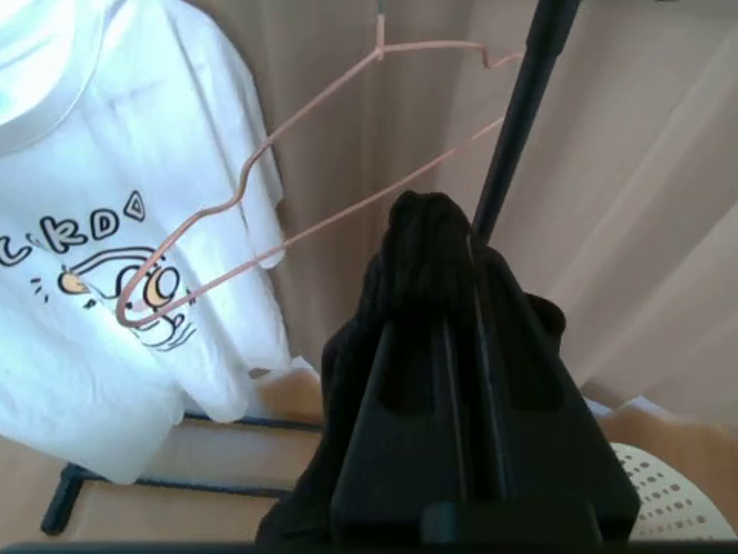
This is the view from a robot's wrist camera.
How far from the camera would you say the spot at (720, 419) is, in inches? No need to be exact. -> About 48 inches.
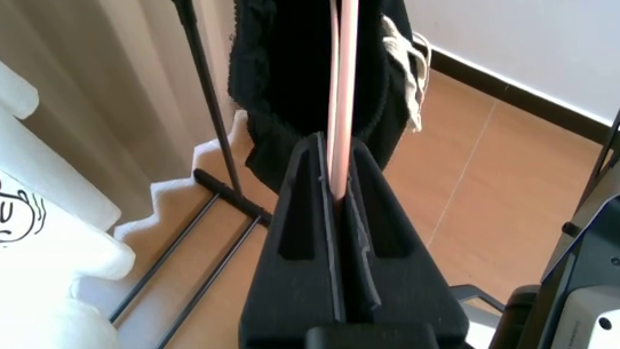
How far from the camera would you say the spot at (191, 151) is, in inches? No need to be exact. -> About 51 inches.
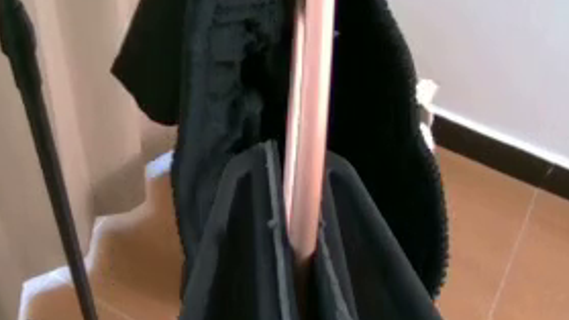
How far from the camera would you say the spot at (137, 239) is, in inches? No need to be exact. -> About 57 inches.
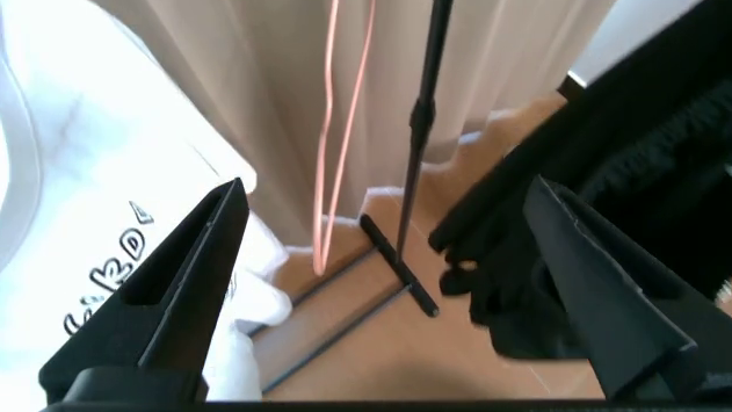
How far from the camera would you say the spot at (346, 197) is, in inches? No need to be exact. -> About 47 inches.
